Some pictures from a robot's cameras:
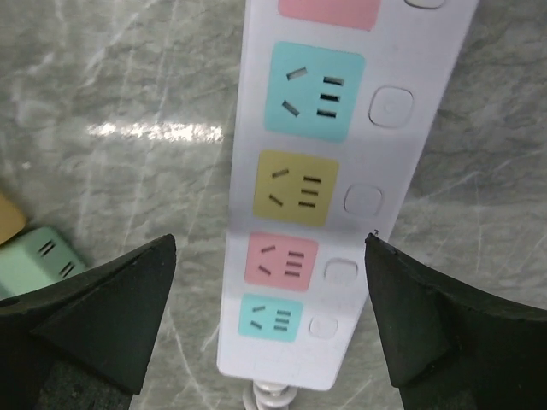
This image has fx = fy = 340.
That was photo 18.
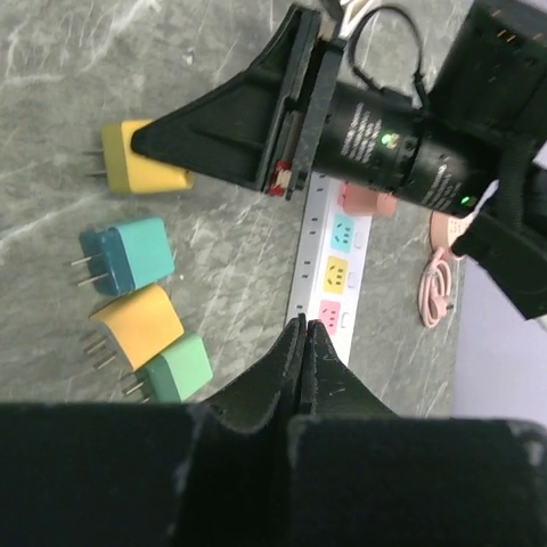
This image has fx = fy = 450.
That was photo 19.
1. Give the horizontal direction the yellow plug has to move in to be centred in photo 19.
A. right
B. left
A.
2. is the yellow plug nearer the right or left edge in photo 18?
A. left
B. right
A.
